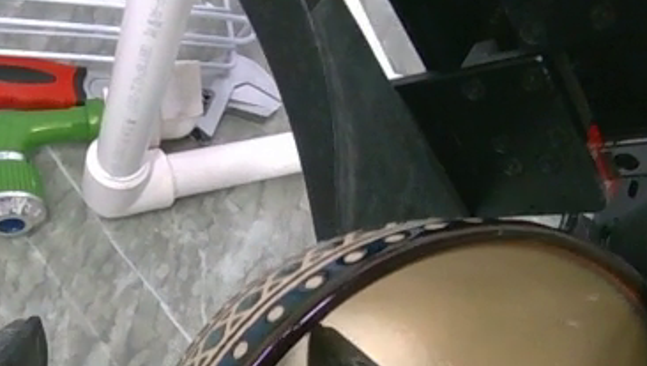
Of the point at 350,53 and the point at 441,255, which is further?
the point at 350,53

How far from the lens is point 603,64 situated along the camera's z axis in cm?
18.3

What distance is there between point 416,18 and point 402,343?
3.87 inches

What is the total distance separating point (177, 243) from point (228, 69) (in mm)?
120

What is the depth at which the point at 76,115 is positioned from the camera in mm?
420

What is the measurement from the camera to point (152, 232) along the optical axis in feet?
1.41

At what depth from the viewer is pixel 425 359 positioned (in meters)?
0.14

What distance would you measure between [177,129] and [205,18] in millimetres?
113

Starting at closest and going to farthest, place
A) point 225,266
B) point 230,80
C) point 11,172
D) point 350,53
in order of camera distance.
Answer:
1. point 350,53
2. point 11,172
3. point 225,266
4. point 230,80

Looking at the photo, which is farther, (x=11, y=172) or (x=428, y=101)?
(x=11, y=172)

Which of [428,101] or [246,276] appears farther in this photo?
[246,276]

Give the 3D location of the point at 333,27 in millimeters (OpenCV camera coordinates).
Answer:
(1, -37, 191)

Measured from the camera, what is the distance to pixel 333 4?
19.1 centimetres

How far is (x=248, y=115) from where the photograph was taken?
0.48 metres

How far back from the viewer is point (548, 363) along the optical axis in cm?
15.0

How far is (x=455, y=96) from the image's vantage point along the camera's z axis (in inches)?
8.00

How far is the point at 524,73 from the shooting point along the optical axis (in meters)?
0.19

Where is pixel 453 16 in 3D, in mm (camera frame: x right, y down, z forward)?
(32, -42, 205)

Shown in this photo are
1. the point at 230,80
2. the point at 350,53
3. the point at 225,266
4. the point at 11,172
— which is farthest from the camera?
the point at 230,80

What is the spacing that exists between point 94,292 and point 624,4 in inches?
12.23

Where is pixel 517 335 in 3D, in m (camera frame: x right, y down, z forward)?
(0.036, 0.029, 0.149)

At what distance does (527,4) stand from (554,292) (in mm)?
66

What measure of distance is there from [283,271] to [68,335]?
0.903 feet
